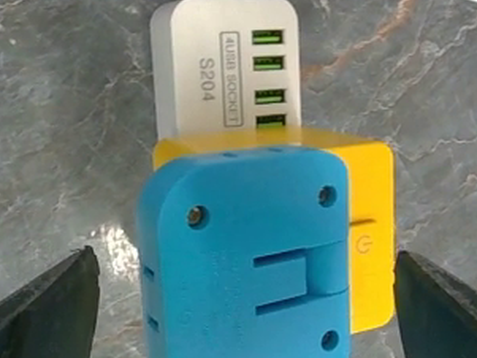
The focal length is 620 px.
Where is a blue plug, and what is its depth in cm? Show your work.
Pixel: (241, 230)
Endpoints: (141, 290), (347, 275)
Apparent size = sqrt((347 - 141)^2 + (290 - 275)^2) = 207 px
Actual size: about 5.4 cm
Distance from the camera = focal length * actual size / apparent size = 620 * 5.4 / 207 = 16.2 cm
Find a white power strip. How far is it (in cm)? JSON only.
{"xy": [222, 51], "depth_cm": 22.0}
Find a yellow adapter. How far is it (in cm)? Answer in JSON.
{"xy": [368, 159], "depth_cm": 18.0}
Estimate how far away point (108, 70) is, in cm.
23.7
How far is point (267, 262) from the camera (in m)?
0.155
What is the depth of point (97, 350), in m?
0.253
